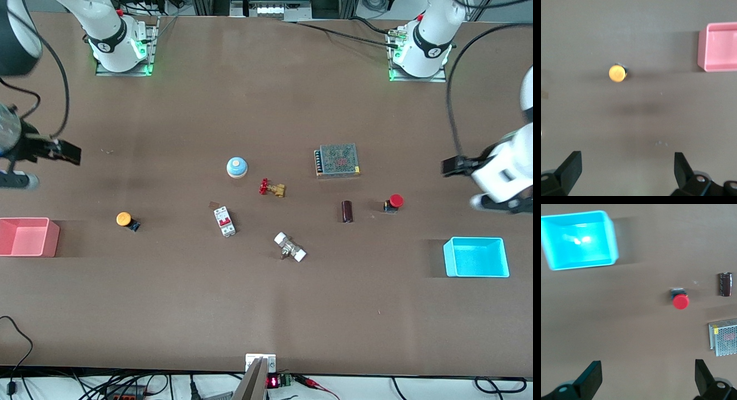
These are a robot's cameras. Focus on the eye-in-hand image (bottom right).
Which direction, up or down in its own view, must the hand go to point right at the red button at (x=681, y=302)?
up
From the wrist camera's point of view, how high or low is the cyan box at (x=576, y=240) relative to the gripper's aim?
up: 202 mm
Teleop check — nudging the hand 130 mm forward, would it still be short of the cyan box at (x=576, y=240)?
yes
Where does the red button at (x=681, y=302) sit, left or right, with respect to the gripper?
right
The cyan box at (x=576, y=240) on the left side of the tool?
yes
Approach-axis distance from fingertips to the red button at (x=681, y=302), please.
approximately 220 mm
